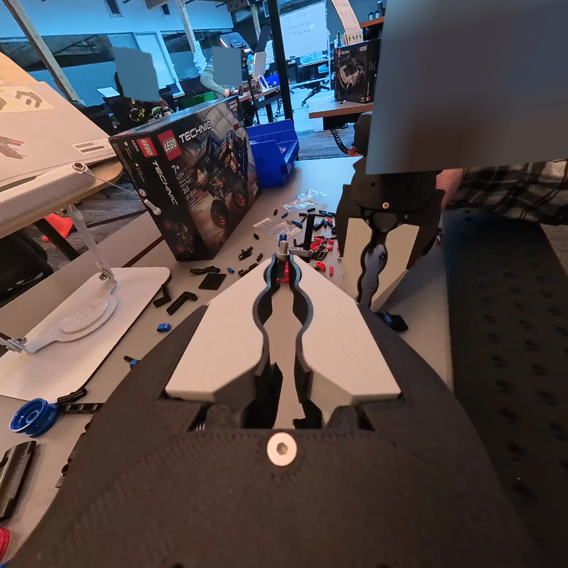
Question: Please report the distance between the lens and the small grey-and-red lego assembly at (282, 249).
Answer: 14.3 centimetres.

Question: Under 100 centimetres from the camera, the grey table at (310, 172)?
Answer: Yes.

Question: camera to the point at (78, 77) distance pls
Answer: 472.4 centimetres.

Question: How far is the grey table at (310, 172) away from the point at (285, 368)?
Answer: 53.6 centimetres.

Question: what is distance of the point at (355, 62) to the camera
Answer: 135.4 centimetres.

